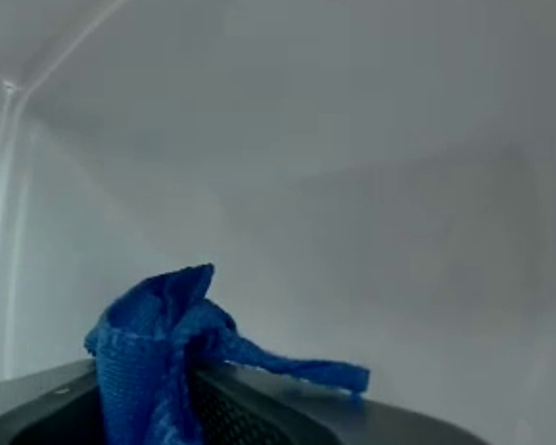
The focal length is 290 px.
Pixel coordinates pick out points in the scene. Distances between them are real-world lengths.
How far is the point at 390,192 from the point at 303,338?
0.356ft

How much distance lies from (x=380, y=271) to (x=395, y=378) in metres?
0.07

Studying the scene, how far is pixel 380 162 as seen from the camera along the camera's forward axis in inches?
7.48

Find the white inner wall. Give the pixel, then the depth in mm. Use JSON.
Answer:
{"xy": [415, 116], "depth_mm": 181}

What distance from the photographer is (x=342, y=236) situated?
0.648 feet

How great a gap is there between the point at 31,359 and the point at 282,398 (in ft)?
0.38

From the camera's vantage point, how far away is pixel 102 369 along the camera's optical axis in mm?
72

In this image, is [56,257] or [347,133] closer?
[56,257]

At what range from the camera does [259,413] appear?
2.76 inches

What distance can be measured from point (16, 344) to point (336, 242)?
0.634ft

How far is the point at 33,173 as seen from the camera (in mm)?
103

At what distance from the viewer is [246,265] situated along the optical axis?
220mm

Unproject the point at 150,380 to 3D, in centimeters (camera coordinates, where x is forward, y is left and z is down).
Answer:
(7.9, 3.7, 5.1)

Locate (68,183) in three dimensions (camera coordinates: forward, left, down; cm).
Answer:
(12.1, 10.6, -2.1)

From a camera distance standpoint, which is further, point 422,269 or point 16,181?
point 422,269

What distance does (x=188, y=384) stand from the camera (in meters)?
0.09

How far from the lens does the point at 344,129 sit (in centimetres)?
19.7

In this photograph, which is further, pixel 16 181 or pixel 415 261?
pixel 415 261

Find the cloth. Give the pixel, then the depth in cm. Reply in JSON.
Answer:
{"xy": [150, 392], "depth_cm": 7.8}
